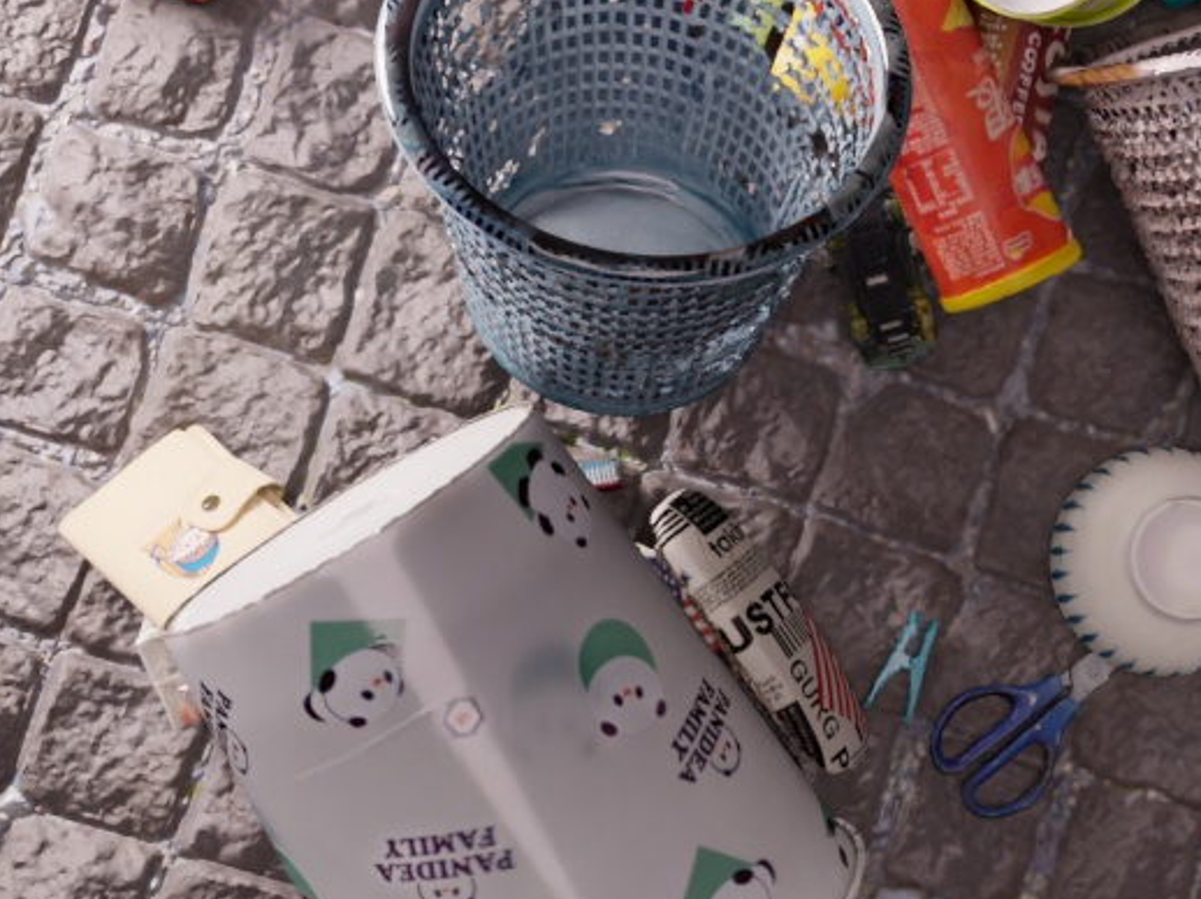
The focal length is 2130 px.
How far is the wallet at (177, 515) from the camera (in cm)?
101.7
